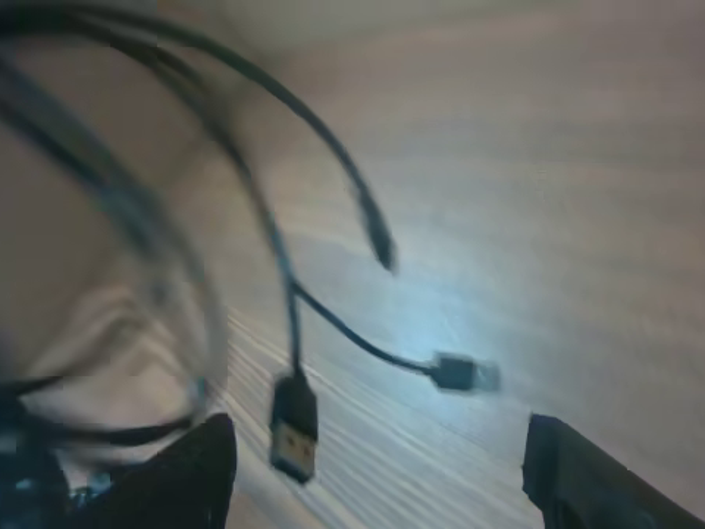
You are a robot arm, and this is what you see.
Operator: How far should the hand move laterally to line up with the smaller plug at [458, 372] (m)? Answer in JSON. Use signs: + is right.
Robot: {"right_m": 0.059}
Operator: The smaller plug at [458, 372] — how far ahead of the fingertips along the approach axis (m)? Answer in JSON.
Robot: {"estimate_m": 0.258}
